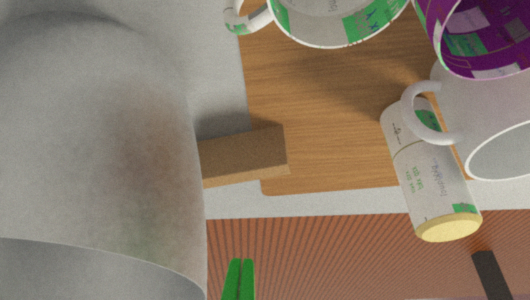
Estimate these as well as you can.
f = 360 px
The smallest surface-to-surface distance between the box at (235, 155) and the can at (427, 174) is 10.0 cm.
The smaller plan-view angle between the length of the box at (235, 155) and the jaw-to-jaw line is 13 deg.
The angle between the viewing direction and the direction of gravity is 54 deg.
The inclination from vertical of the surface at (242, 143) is 0 deg.
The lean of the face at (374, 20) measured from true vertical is 0 deg.
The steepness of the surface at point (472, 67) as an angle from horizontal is 90 deg.
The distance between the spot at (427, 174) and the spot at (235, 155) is 18.3 cm.
